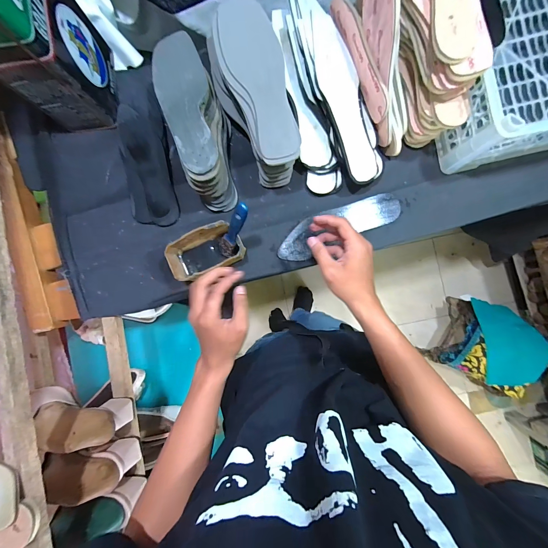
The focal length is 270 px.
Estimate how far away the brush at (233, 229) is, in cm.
44.4
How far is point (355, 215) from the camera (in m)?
0.516
